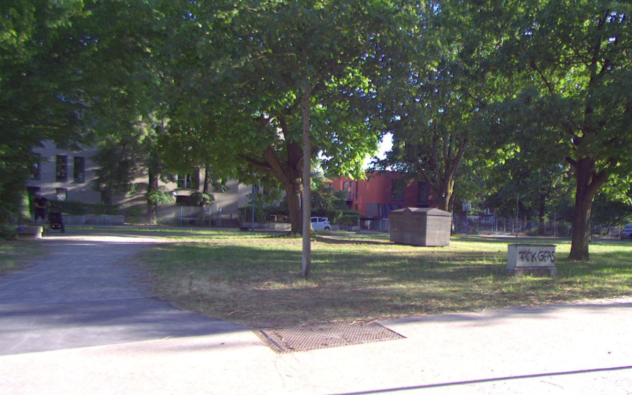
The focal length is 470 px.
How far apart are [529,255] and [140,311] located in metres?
8.70

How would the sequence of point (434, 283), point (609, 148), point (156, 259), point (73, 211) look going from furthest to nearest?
point (73, 211) → point (609, 148) → point (156, 259) → point (434, 283)

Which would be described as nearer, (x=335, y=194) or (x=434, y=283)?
(x=434, y=283)

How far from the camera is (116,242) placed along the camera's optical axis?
46.6ft

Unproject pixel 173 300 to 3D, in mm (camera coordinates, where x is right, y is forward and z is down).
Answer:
(-1991, 6847, 1413)

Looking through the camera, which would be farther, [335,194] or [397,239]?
[335,194]

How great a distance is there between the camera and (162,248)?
12.5 meters

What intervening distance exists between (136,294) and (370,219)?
57.3 meters

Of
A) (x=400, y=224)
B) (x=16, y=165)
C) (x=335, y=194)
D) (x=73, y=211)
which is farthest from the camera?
(x=335, y=194)

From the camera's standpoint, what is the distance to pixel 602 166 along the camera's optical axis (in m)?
14.1

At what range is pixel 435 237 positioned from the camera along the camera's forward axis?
2049 cm

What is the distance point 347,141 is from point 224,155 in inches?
235

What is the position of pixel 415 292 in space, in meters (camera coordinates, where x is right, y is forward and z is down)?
(1.69, 7.73, 1.55)

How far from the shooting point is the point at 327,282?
8.15 m

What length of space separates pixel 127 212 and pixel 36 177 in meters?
7.83

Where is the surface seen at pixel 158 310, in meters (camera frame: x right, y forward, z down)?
(-1.99, 6.18, 1.40)

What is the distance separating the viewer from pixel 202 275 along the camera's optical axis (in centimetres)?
859

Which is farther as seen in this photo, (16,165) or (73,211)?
(73,211)

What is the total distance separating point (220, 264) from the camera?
9686 millimetres

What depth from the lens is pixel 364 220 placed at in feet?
213

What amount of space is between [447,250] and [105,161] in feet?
119

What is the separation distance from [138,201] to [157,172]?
3246 millimetres

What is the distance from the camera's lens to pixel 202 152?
797 inches
